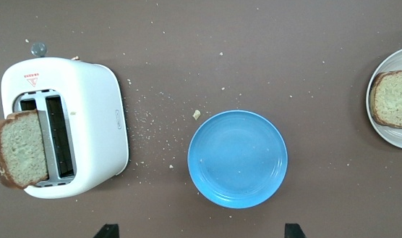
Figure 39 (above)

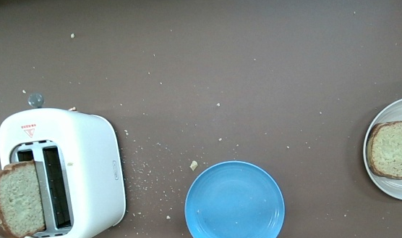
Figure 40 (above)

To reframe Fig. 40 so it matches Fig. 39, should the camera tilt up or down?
down

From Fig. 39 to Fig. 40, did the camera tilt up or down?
up

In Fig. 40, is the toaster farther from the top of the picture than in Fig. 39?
yes

